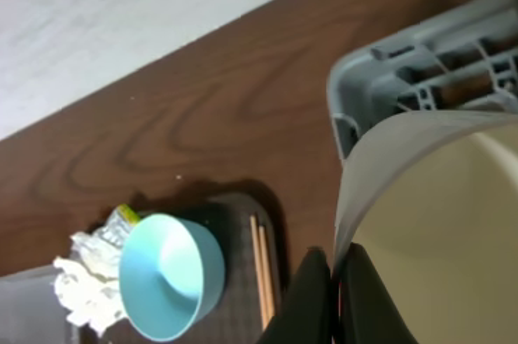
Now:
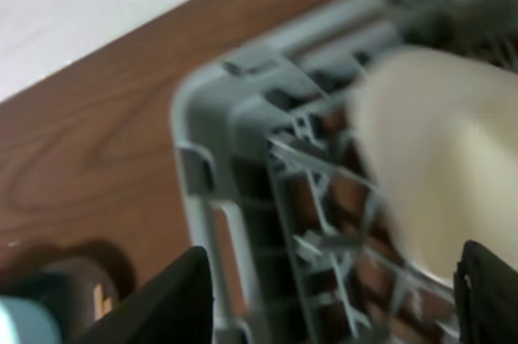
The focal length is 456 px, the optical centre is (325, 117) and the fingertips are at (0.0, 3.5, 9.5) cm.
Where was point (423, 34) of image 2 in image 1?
out of view
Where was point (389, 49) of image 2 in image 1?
[510, 34]
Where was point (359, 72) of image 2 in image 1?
[477, 52]
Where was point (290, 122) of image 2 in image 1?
[414, 93]
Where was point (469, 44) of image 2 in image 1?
out of view
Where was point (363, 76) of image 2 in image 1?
[482, 56]
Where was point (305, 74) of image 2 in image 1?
[435, 56]
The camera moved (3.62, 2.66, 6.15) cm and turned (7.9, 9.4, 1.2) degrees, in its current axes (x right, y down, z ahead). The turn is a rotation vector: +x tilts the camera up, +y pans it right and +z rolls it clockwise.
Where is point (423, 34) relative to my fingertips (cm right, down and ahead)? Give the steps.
Same point in image 1: out of view, so can't triangulate
Depth by eye ≈ 27.1 cm
Right of the camera = (x − centre x) × depth ÷ focal length = (423 − 325) × 27.1 ÷ 456 = 5.8 cm
Down from the camera = (y − centre y) × depth ÷ focal length = (34 − 117) × 27.1 ÷ 456 = -4.9 cm
Offset = (right, down, depth) − fingertips = (5.8, -4.9, 27.1) − (0.0, 3.5, 9.5) = (5.8, -8.4, 17.6) cm
Between the fingers? no
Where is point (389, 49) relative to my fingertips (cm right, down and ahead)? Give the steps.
Same point in image 1: (510, 34)
Lens distortion: small
With the camera's turn undone = (510, 34) rotated by (-7.9, -9.4, -1.2) degrees = (424, 98)
Disparity in y = 98 − 49 = 49 px
Pixels from centre = 98 − 117 = -19 px
Depth = (focal length × move down − pixels from centre × move ahead) ÷ disparity = (456 × 2.66 − (-19) × 6.15) ÷ 49 = (1212.96 − (-116.85)) ÷ 49 = 1329.81 ÷ 49 = 27.1 cm
Right of the camera = (x − centre x) × depth ÷ focal length = (389 − 325) × 27.1 ÷ 456 = 3.8 cm
Down from the camera = (y − centre y) × depth ÷ focal length = (49 − 117) × 27.1 ÷ 456 = -4.0 cm
Offset = (right, down, depth) − fingertips = (3.8, -4.0, 27.1) − (0.0, 3.5, 9.5) = (3.8, -7.5, 17.6) cm
Between the fingers? no
